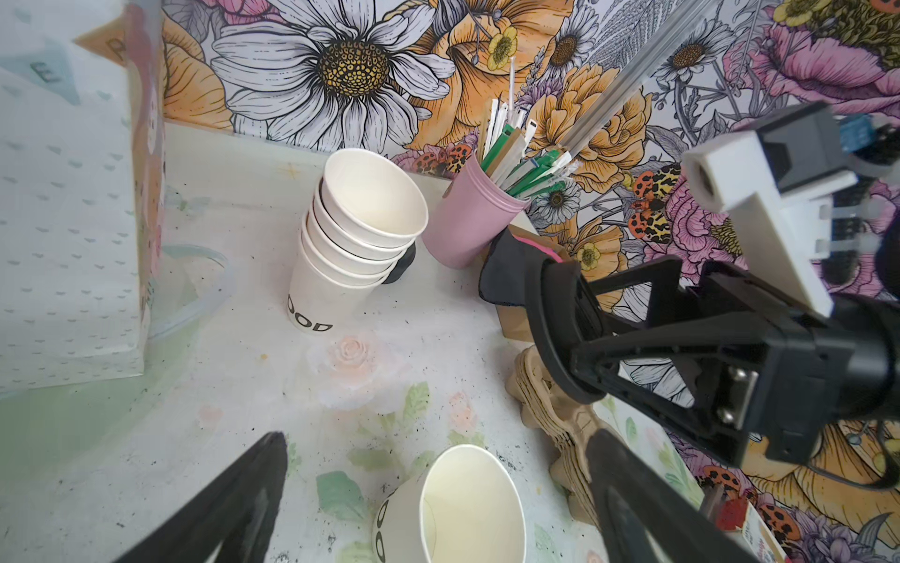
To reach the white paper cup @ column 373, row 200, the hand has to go left.
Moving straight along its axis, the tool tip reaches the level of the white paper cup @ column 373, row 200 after 21 centimeters.
